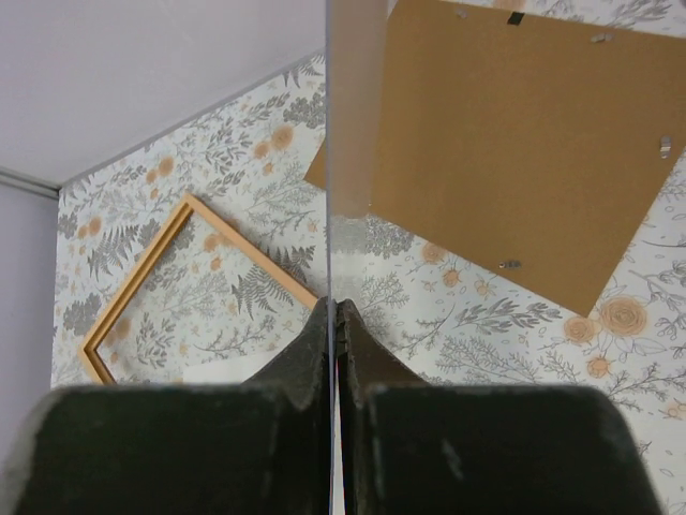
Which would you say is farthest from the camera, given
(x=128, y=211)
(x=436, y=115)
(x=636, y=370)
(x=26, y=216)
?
(x=26, y=216)

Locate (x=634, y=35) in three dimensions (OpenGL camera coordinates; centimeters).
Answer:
(31.9, 24.3, -45.3)

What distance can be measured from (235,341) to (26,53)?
1.714ft

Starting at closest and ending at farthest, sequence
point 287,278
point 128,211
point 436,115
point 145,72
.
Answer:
point 436,115 → point 287,278 → point 145,72 → point 128,211

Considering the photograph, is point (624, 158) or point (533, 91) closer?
point (624, 158)

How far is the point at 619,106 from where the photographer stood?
0.448m

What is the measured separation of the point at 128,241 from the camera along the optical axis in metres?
0.788

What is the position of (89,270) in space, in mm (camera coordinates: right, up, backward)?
(-500, -24, -829)

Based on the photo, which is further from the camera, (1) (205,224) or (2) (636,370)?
(1) (205,224)

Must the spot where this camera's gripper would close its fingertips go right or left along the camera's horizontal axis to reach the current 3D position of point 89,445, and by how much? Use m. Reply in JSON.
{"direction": "left", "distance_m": 0.017}

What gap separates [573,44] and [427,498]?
58.6cm

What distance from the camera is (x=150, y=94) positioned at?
2.360 feet

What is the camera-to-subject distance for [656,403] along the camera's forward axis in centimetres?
38.9

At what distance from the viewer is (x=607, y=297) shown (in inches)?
16.62

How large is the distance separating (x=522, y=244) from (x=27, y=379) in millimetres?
953

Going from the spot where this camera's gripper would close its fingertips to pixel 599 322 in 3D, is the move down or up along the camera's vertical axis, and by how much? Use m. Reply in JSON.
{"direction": "down", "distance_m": 0.046}

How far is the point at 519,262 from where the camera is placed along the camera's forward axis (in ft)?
1.529

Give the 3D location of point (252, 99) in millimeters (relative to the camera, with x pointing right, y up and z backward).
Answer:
(-150, 269, -706)

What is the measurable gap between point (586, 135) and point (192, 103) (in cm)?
62.8

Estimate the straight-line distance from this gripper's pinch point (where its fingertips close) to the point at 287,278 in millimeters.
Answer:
448

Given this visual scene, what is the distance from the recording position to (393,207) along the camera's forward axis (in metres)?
0.548

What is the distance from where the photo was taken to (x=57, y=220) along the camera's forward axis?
967 millimetres

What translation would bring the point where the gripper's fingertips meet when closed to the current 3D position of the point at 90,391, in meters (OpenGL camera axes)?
(-0.019, 0.006, 0.114)

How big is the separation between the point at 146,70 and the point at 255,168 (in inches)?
9.25

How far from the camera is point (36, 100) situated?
0.701 metres

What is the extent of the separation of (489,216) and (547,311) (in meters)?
0.124

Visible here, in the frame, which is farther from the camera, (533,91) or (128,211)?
(128,211)
